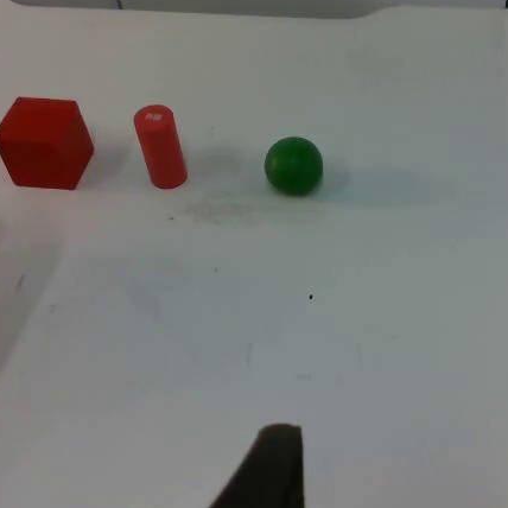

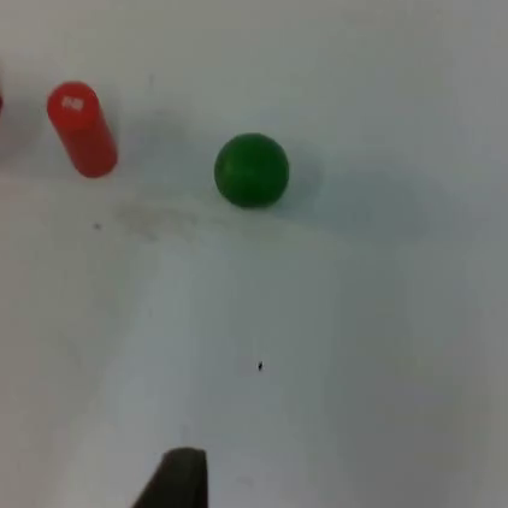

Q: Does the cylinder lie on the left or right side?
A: Left.
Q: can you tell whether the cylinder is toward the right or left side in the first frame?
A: Left.
